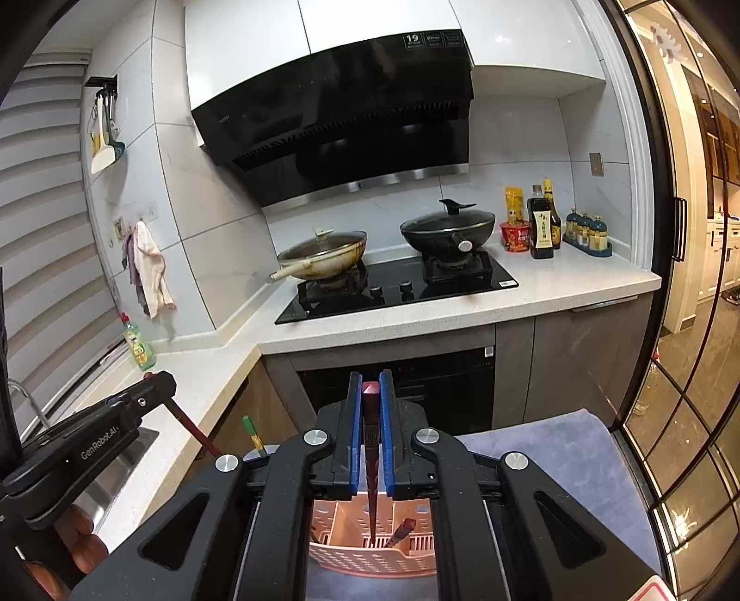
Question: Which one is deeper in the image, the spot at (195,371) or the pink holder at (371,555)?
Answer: the spot at (195,371)

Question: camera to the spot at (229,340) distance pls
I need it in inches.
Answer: 33.6 inches

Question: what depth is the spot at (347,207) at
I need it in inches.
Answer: 46.5 inches

